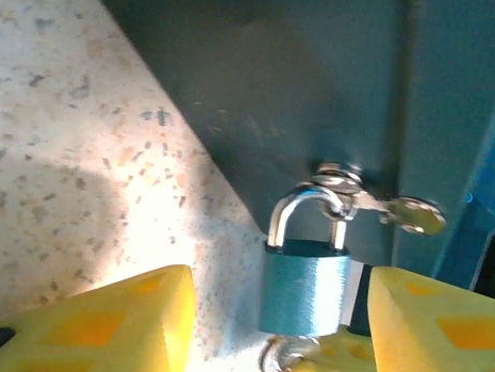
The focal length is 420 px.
How far forward along the gripper's pointing direction does the padlock sit relative to the gripper's fingertips in centimetres?
1.6 cm.

How far is the padlock displaced sideways from the gripper fingers in centimetres?
Right: 0.6 cm.

